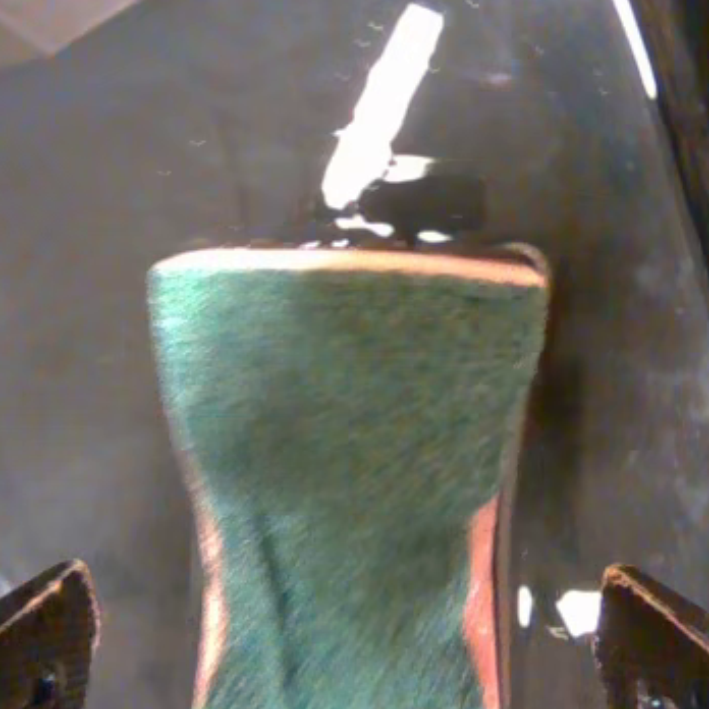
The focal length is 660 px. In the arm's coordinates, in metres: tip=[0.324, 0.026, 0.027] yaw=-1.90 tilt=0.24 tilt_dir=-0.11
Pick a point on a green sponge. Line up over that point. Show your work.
Green sponge: at (351, 357)
Going straight down, the gripper lands at: (342, 587)
Gap right in the image ≈ 0.001 m
Gap up in the image ≈ 0.035 m
Image right, in the arm's axes = (cos(yaw), sin(yaw)) = (cos(-1.90), sin(-1.90)) = (-0.323, -0.946)
Image up, in the arm's axes = (-sin(yaw), cos(yaw)) = (0.946, -0.323)
Move = gap right × image right + gap up × image up = 0.001 × (-0.323, -0.946) + 0.035 × (0.946, -0.323) = (0.033, -0.012) m
Goal = tip + move = (0.324, 0.026) + (0.033, -0.012) = (0.357, 0.014) m
Distance to move = √(0.033² + (-0.012)²) = 0.035 m
Lined up to begin with (within 0.02 m)? 0.035 ≥ 0.02, so no
